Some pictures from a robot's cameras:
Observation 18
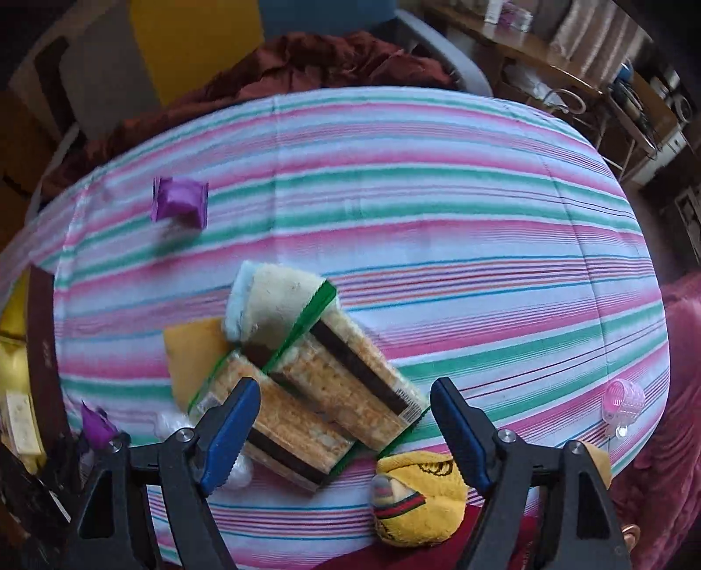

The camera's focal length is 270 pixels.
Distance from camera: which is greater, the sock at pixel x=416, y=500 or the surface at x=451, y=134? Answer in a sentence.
As for the sock at pixel x=416, y=500 and the surface at x=451, y=134, the farther away is the surface at x=451, y=134.
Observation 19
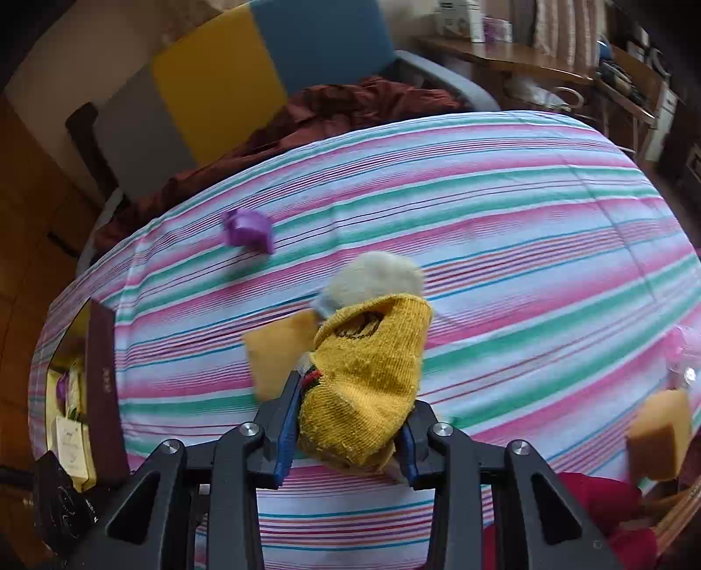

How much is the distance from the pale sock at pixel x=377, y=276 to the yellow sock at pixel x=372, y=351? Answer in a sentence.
The distance separating the pale sock at pixel x=377, y=276 and the yellow sock at pixel x=372, y=351 is roughly 7.8 centimeters.
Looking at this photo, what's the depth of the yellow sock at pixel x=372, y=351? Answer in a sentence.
The scene depth at the yellow sock at pixel x=372, y=351 is 9.2 centimeters.
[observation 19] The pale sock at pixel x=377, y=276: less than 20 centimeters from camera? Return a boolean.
true
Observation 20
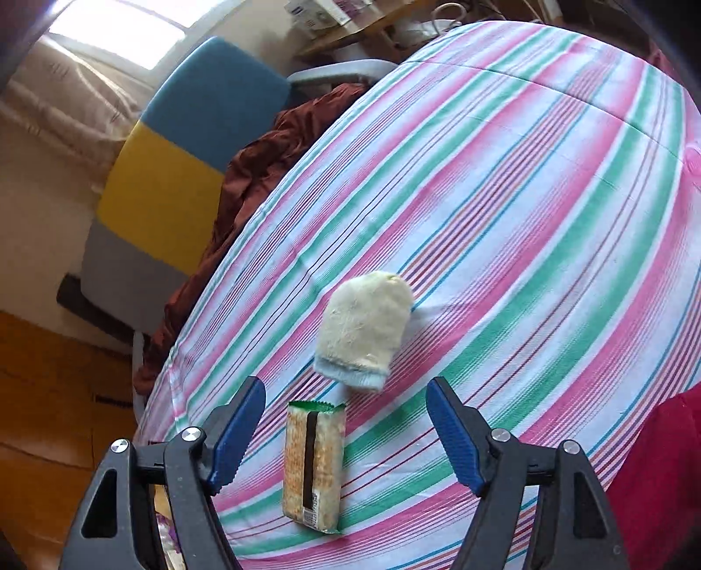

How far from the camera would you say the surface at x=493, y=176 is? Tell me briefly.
The surface at x=493, y=176 sits 15.6 centimeters from the camera.
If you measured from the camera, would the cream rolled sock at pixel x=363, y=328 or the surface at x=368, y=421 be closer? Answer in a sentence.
Of the cream rolled sock at pixel x=363, y=328 and the surface at x=368, y=421, nearest the camera position is the cream rolled sock at pixel x=363, y=328.
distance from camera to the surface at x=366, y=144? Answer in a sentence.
The distance between the lens and the surface at x=366, y=144 is 25.5 centimeters.
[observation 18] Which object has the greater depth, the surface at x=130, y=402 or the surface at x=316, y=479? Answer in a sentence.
Given the surface at x=130, y=402 and the surface at x=316, y=479, the farther one from the lens is the surface at x=130, y=402.
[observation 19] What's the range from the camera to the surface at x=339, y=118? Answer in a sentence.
Relative to the camera, the surface at x=339, y=118 sits at a depth of 44.6 centimeters.
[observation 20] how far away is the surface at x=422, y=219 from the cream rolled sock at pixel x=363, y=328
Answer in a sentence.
In the real scene, the cream rolled sock at pixel x=363, y=328 and the surface at x=422, y=219 are separated by 9.9 centimeters, point to point.
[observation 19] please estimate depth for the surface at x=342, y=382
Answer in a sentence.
The surface at x=342, y=382 has a depth from the camera of 8.9 centimeters.
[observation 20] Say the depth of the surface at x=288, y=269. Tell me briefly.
The scene depth at the surface at x=288, y=269 is 26.8 centimeters.
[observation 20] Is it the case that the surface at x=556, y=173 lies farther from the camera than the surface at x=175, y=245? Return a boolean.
false
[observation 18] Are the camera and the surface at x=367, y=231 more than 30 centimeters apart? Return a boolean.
false
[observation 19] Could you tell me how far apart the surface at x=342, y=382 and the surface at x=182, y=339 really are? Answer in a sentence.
The segment joining the surface at x=342, y=382 and the surface at x=182, y=339 has a length of 23.6 centimeters.
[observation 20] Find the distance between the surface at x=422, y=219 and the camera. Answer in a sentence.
As far as I can tell, the surface at x=422, y=219 is 18.6 centimeters from the camera.
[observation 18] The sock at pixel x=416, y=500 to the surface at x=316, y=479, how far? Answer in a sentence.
The surface at x=316, y=479 lies at a distance from the sock at pixel x=416, y=500 of about 6.3 centimeters.
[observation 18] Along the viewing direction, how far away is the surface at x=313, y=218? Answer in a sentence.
In camera coordinates, the surface at x=313, y=218 has a depth of 22.0 centimeters.
